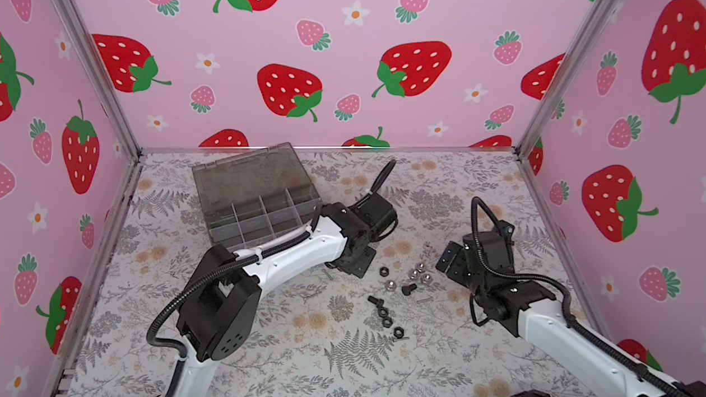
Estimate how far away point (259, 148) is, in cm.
126.3
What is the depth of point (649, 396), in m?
0.433
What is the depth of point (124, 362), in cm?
85.5
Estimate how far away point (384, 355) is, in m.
0.858
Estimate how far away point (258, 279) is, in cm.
51.8
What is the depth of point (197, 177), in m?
1.156
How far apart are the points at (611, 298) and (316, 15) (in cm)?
92.9
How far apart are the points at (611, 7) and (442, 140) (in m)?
0.501
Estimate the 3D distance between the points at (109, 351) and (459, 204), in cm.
91.5
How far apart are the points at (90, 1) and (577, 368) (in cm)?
113.1
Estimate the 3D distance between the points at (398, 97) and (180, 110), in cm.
61.3
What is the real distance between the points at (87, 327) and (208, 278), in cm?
56.9
